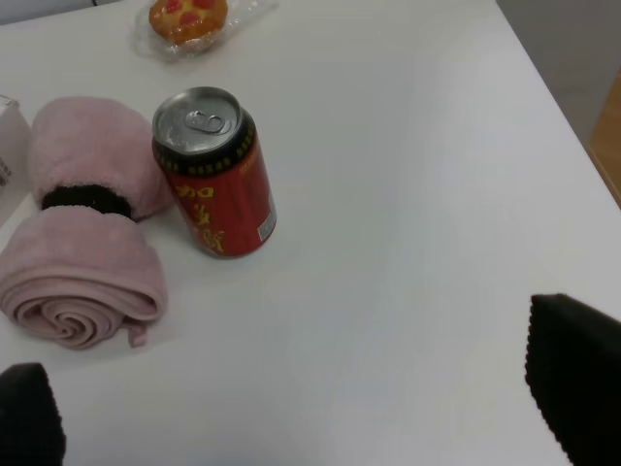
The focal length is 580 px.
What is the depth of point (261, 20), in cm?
57.0
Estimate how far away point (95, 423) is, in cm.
33.8
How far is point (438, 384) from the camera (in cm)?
33.9
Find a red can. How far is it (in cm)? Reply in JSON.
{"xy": [206, 141], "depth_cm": 30.8}
